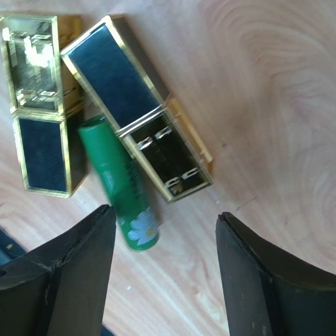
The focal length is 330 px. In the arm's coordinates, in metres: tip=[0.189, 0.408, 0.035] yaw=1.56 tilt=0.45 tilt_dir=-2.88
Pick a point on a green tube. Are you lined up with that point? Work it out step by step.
Green tube: at (123, 185)
Where the gripper would land: (168, 197)
Error right in the image ≈ -0.018 m
Error up in the image ≈ 0.015 m
Image right, in the arm's axes = (cos(yaw), sin(yaw)) = (cos(1.56), sin(1.56)) = (0.011, 1.000)
Image up, in the arm's axes = (-sin(yaw), cos(yaw)) = (-1.000, 0.011)
Move = error right * image right + error up * image up = -0.018 * (0.011, 1.000) + 0.015 * (-1.000, 0.011) = (-0.015, -0.018) m
Target = tip + move = (0.189, 0.408) + (-0.015, -0.018) = (0.174, 0.390) m
Distance to move = sqrt((-0.015)^2 + (-0.018)^2) = 0.023 m
Lined up (within 0.02 m)? 0.023 >= 0.02, so no
